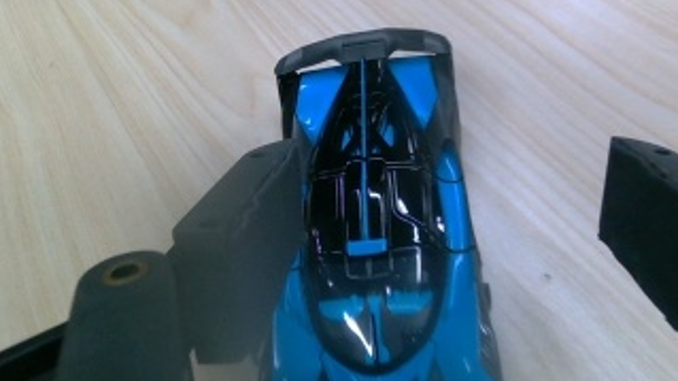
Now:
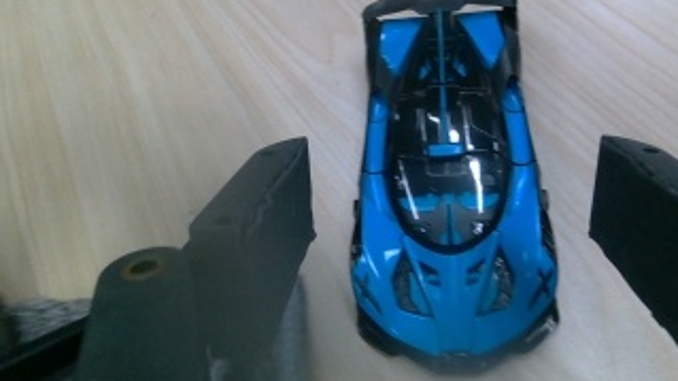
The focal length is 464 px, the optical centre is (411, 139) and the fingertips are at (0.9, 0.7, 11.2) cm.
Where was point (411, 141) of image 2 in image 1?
[329, 231]
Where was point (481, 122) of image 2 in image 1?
[410, 202]
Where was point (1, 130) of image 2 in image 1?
out of view
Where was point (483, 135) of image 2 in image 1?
[410, 223]
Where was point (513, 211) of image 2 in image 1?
[449, 314]
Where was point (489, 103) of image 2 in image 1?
[420, 176]
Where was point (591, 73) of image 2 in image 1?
[541, 117]
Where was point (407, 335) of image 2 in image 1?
out of view
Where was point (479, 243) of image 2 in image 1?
[410, 359]
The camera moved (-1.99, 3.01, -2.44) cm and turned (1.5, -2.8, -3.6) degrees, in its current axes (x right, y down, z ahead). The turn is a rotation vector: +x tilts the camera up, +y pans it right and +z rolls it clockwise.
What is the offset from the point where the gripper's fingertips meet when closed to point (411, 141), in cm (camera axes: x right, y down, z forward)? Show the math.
Same point in image 1: (329, 231)
Lens distortion: small
Corrected for the turn = (329, 231) rotated by (-1.5, 2.8, 3.6) degrees = (346, 238)
Disparity in y = 238 - 141 = 97 px
Pixels from centre = 238 - 139 = 99 px
Depth = (focal length * move down - pixels from centre * move ahead) / disparity = (464 * 3.01 - 99 * (-2.44)) / 97 = (1396.64 - (-241.56)) / 97 = 1638.2 / 97 = 16.9 cm
Right of the camera = (x - centre x) * depth / focal length = (411 - 411) * 16.9 / 464 = 0.0 cm
Down from the camera = (y - centre y) * depth / focal length = (141 - 139) * 16.9 / 464 = 0.1 cm
From the fingertips = (right, down, depth) - fingertips = (0.0, 0.1, 16.9) - (0.9, 0.7, 11.2) = (-0.9, -0.6, 5.7) cm
Between the fingers? no
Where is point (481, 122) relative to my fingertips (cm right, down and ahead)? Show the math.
Same point in image 1: (410, 202)
Lens distortion: small
Corrected for the turn = (410, 202) rotated by (-1.5, 2.8, 3.6) degrees = (428, 215)
Disparity in y = 215 - 122 = 93 px
Pixels from centre = 215 - 139 = 76 px
Depth = (focal length * move down - pixels from centre * move ahead) / disparity = (464 * 3.01 - 76 * (-2.44)) / 93 = (1396.64 - (-185.44)) / 93 = 1582.08 / 93 = 17.0 cm
Right of the camera = (x - centre x) * depth / focal length = (481 - 411) * 17.0 / 464 = 2.6 cm
Down from the camera = (y - centre y) * depth / focal length = (122 - 139) * 17.0 / 464 = -0.6 cm
From the fingertips = (right, down, depth) - fingertips = (2.6, -0.6, 17.0) - (0.9, 0.7, 11.2) = (1.7, -1.3, 5.8) cm
Between the fingers? no
